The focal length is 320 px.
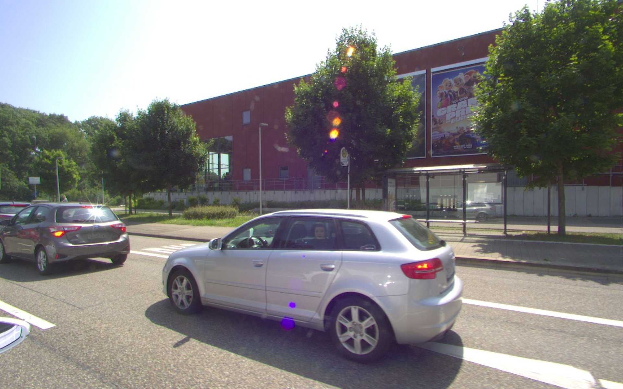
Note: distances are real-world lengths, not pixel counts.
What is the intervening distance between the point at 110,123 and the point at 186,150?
8158 mm

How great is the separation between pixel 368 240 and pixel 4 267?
28.4ft

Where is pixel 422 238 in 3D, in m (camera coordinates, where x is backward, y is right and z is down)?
(-3.22, 1.12, 0.37)

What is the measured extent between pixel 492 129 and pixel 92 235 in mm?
12355

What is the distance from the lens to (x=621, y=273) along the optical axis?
6.45 metres

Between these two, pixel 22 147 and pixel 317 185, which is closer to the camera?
pixel 317 185

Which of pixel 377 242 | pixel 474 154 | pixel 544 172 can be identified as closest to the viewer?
pixel 377 242

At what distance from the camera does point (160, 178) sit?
2203cm

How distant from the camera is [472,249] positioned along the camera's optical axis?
910 cm

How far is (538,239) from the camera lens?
10548 millimetres

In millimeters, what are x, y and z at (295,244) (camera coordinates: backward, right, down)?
(-4126, -214, 546)

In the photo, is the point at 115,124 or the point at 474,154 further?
the point at 115,124

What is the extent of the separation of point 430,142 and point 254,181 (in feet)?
57.7

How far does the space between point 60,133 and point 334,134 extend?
89.3m

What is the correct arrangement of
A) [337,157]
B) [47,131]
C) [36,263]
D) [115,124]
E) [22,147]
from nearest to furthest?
[36,263] → [337,157] → [115,124] → [22,147] → [47,131]

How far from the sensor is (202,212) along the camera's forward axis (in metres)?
19.6

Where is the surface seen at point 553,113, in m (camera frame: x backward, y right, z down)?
(-10.85, 8.22, -2.85)

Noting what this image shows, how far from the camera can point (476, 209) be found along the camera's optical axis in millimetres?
20870

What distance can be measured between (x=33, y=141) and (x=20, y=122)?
4456mm

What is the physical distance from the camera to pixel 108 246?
7263mm

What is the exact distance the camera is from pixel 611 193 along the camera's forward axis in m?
17.4

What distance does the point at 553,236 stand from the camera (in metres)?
11.0
